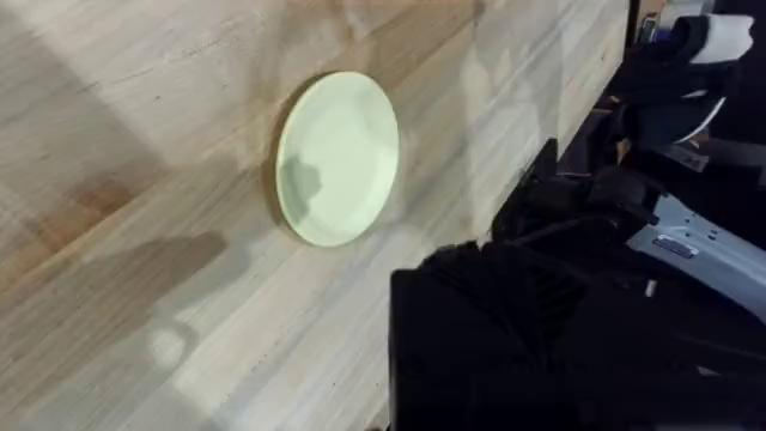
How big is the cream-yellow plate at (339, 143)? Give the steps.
Physical span ≈ 11.6 cm
Edges: (337, 73), (337, 244)
Span in pixels = 244 - 73 = 171 px
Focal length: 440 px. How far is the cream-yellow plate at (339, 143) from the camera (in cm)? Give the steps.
Depth = focal length · physical span / span in pixels = 440 · 11.6 / 171 = 29.8 cm
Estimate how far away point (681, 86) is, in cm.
140.9
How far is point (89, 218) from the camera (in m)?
0.18
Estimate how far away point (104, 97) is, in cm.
17.8
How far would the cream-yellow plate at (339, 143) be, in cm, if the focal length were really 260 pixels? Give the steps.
Depth = focal length · physical span / span in pixels = 260 · 11.6 / 171 = 17.6 cm
